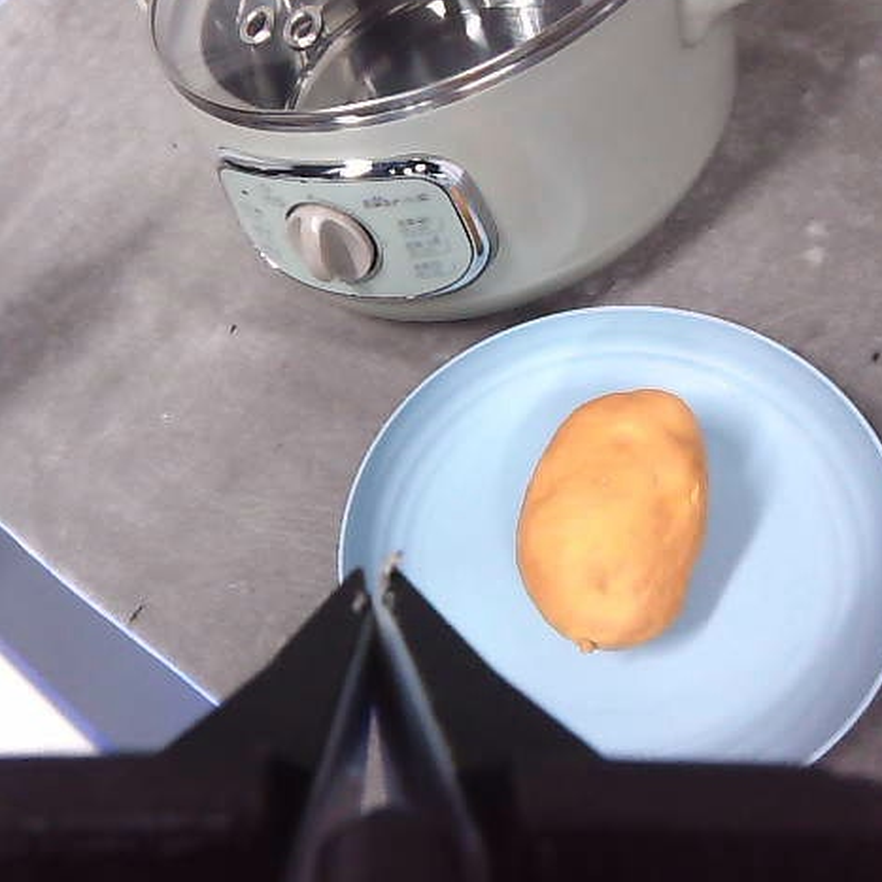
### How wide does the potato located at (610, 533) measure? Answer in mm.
Approximately 61 millimetres

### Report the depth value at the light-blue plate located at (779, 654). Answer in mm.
Approximately 289 millimetres

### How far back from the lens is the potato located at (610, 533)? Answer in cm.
Approximately 27.6 centimetres

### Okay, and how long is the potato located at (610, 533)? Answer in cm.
Approximately 8.7 centimetres

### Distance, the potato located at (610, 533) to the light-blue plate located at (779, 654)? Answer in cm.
Approximately 7.5 centimetres

